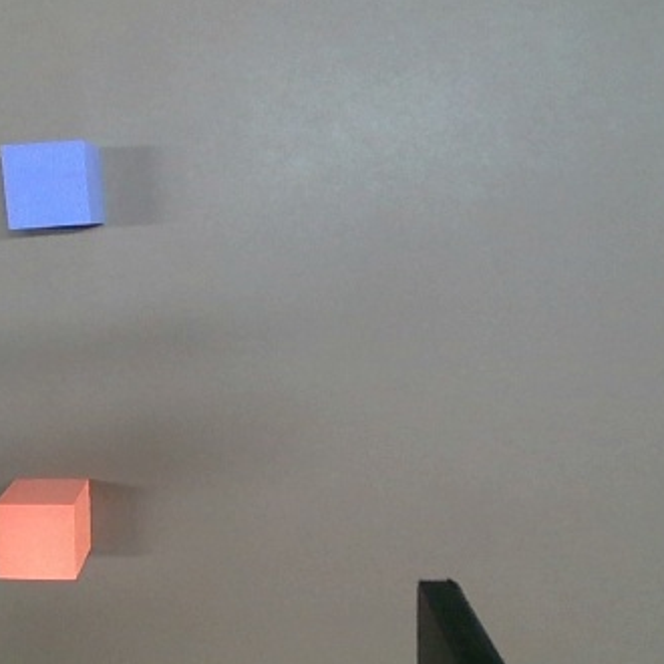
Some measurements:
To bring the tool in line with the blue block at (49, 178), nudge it left.
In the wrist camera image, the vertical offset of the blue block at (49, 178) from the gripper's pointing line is 10.9 centimeters up.
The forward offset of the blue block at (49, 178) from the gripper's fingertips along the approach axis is 40.3 centimeters.
